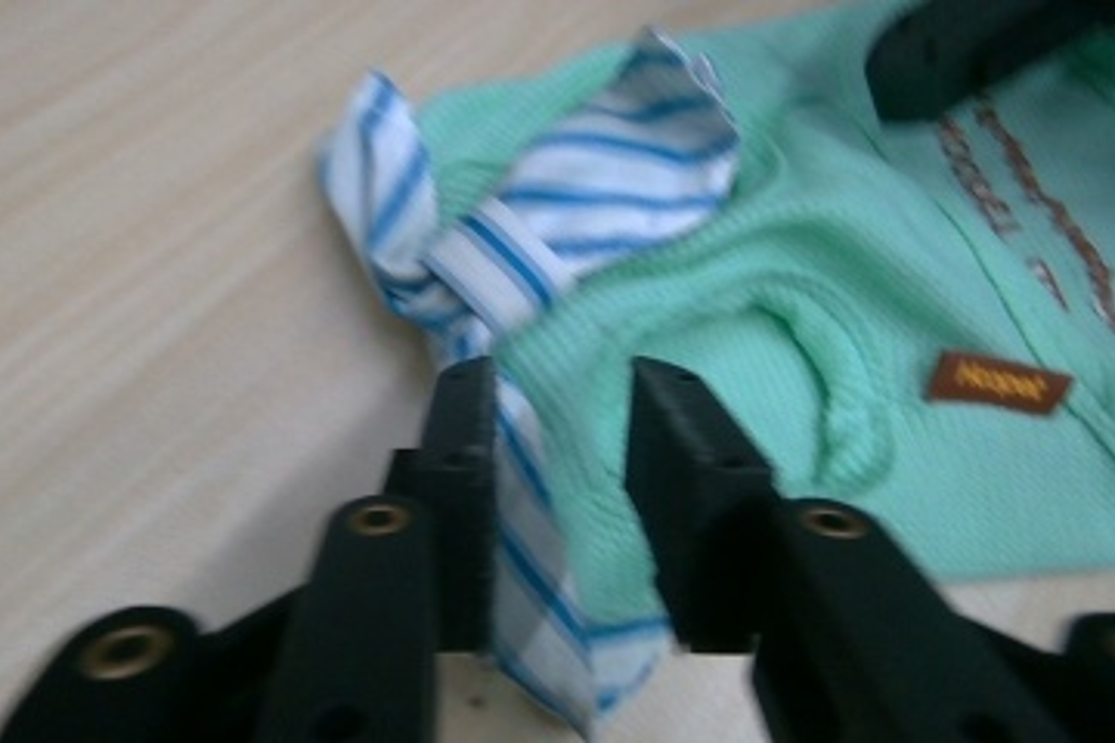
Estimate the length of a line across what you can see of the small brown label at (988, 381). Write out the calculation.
Physical span: about 3.0 cm
Endpoints: (936, 374), (1068, 392)
Span in the image = sqrt((1068 - 936)^2 + (392 - 374)^2) = 133 px
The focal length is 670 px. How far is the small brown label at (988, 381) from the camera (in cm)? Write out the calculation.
Distance = focal length * physical span / span in the image = 670 * 3.0 / 133 = 15.1 cm
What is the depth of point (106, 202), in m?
0.164
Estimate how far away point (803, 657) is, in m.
0.062
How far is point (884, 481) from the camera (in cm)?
15.0
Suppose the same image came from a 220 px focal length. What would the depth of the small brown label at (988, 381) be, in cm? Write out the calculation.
Distance = focal length * physical span / span in the image = 220 * 3.0 / 133 = 5.0 cm
